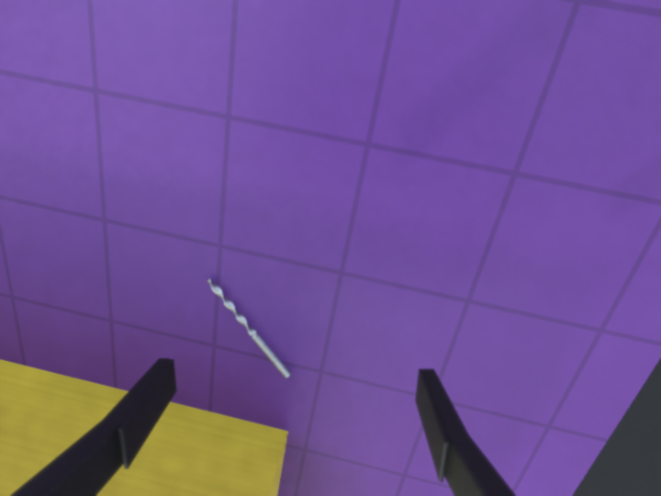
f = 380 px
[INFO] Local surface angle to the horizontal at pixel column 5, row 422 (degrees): 90
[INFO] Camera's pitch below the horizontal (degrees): 67
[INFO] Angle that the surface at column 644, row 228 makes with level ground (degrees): 0
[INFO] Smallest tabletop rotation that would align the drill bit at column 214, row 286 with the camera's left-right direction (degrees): 55
